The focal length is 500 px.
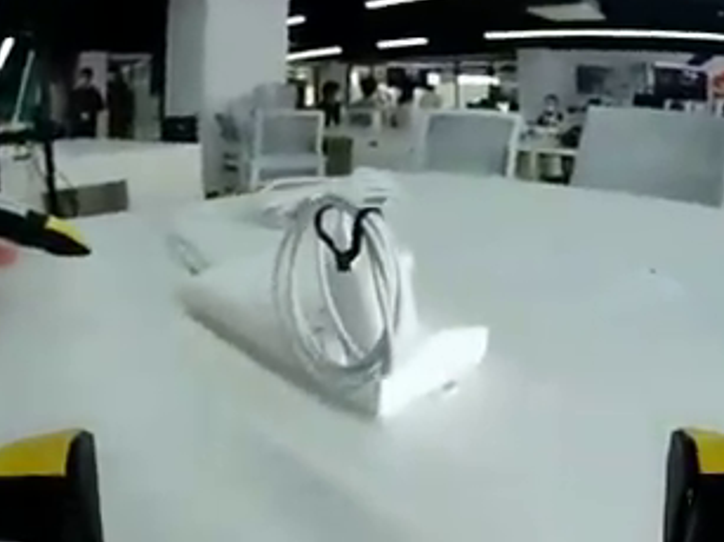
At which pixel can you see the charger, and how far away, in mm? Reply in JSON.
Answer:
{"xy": [430, 364], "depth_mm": 254}

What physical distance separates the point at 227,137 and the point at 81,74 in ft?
7.453

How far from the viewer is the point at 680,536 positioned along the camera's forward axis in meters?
0.075

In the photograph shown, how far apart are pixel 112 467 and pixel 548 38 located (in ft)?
17.707

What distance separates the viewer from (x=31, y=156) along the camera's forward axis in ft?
5.484

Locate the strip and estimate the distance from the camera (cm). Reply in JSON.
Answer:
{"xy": [258, 293], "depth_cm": 34.4}

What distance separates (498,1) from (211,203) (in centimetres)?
483.3

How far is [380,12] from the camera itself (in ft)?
16.099

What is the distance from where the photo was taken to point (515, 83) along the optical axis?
4.750 meters

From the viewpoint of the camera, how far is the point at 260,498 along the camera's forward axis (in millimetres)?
189

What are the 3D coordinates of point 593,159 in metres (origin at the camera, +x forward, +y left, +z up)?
(1.250, -0.638, 0.301)

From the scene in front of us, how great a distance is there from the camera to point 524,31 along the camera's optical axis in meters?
4.560

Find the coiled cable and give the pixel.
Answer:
[343,281]

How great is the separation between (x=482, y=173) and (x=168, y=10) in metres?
4.342

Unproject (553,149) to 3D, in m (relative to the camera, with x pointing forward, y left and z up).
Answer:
(2.453, -1.010, 0.632)

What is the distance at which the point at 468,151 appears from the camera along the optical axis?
2091 millimetres

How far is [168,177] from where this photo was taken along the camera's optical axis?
217.7cm

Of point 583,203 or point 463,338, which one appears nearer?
point 463,338

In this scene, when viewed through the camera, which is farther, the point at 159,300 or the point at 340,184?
the point at 340,184

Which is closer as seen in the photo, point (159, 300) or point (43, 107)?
point (159, 300)
